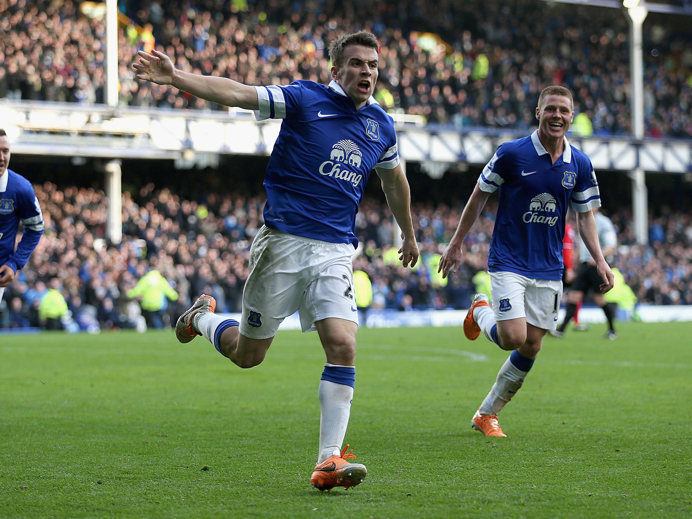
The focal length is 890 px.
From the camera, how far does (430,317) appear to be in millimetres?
23688

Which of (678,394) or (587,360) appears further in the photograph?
(587,360)

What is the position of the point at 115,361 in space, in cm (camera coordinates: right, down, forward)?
(-316, 139, 1220)

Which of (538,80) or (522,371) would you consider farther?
(538,80)

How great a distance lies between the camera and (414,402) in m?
7.81

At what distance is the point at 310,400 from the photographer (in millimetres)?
7945

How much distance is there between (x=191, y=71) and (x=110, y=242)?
6.14m

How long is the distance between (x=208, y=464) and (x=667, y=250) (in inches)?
1235

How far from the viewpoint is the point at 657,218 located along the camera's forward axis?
38438mm

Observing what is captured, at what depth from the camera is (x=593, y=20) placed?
1518 inches

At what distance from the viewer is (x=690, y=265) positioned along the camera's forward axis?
32.2 metres

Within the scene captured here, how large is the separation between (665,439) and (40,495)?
3744 mm

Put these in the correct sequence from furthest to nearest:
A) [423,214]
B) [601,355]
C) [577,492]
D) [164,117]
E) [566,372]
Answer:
1. [423,214]
2. [164,117]
3. [601,355]
4. [566,372]
5. [577,492]

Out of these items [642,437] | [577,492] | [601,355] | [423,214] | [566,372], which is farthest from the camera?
[423,214]

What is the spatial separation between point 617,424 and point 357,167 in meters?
3.04

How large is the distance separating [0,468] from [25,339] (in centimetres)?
1371

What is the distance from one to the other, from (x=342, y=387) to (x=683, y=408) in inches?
154

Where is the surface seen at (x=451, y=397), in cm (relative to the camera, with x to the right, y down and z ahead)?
(96, 126, 812)

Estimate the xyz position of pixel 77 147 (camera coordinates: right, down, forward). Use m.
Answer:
(-7.65, -3.20, 25.42)

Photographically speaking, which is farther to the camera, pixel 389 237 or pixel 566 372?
pixel 389 237

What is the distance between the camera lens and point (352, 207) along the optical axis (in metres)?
4.63

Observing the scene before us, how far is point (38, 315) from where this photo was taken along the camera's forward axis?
2106 cm

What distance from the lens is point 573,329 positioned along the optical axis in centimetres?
1886
